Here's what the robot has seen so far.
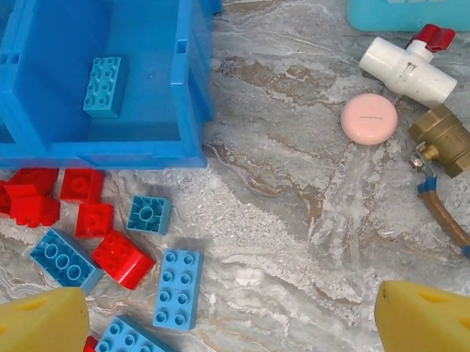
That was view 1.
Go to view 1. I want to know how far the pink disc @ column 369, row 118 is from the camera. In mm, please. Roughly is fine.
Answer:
321
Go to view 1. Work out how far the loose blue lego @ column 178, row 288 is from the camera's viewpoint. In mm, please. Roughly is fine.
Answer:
301
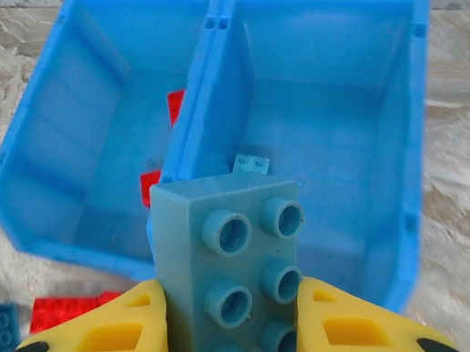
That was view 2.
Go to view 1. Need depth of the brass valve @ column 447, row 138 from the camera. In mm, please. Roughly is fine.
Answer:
294
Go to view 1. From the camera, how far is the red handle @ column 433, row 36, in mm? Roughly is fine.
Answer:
306
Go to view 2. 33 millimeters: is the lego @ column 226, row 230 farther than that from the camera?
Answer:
yes
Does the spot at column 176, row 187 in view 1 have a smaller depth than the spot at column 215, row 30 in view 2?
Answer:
no
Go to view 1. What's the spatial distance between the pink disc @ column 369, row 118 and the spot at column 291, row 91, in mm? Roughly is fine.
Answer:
84
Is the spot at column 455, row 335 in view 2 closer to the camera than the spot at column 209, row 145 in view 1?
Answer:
yes
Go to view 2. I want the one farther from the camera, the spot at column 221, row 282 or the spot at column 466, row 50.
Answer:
spot at column 466, row 50
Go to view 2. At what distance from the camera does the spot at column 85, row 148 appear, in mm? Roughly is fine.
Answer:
358
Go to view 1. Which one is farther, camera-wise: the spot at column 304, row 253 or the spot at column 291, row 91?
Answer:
spot at column 291, row 91
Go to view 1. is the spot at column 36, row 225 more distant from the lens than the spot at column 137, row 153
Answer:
yes
